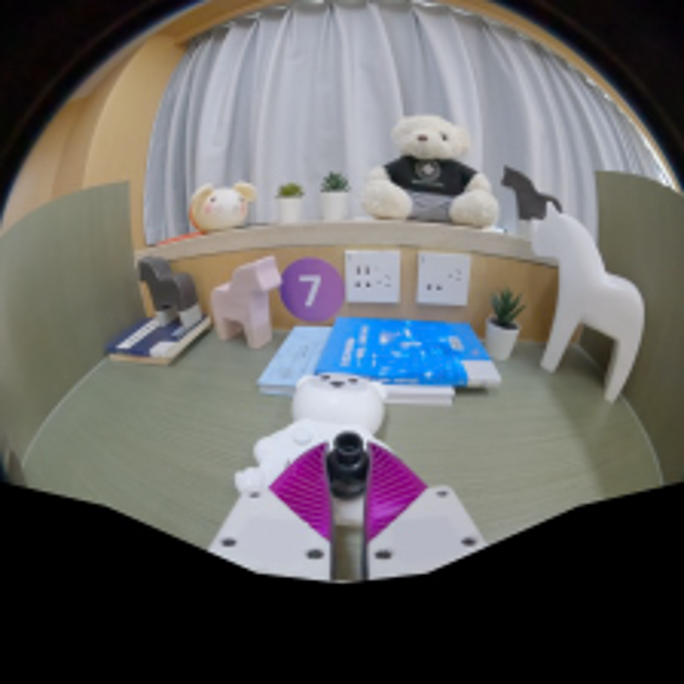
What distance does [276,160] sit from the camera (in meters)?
0.728

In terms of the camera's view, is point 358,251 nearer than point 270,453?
No

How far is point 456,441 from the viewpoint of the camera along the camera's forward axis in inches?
9.76

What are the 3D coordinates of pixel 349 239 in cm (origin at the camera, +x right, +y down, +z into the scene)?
(1.1, -16.3, 40.8)

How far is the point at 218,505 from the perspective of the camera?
184 mm

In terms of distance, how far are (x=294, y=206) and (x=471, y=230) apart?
0.362m

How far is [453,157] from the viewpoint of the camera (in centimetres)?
37.6

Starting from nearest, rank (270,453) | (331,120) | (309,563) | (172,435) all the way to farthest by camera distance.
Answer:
(309,563)
(270,453)
(172,435)
(331,120)

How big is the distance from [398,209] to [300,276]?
0.207 meters

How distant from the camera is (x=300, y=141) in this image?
0.735m

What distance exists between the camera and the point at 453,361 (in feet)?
1.085

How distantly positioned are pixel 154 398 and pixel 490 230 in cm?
58.8

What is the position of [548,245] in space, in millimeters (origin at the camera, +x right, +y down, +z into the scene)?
(313, -145, 294)

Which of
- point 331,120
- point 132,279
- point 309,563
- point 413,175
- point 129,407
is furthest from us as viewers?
point 331,120

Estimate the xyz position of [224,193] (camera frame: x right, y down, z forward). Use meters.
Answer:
(-0.249, -0.310, 0.460)

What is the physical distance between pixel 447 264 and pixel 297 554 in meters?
0.419

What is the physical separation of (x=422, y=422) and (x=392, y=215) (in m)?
0.340

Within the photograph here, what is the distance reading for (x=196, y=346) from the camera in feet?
1.485

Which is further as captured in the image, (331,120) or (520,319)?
(331,120)

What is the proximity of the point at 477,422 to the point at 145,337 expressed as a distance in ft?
1.927

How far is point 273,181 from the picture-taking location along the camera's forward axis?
74.4cm

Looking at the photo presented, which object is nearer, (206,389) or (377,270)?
(206,389)

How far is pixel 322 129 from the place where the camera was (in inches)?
27.74
